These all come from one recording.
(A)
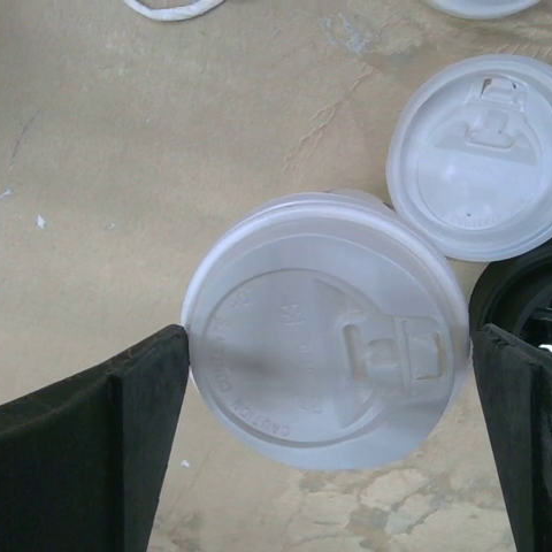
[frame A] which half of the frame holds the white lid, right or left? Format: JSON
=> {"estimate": "right"}
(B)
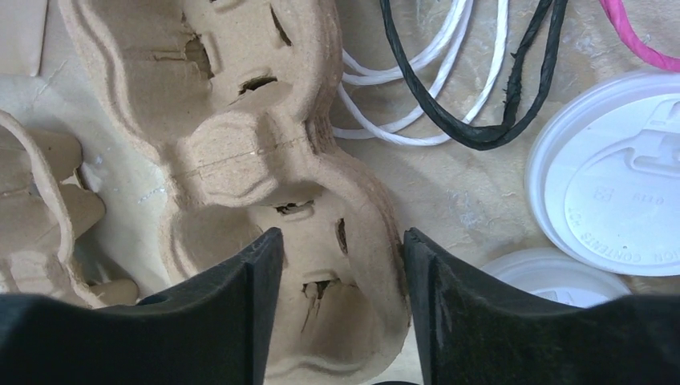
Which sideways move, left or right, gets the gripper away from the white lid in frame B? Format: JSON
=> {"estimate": "left"}
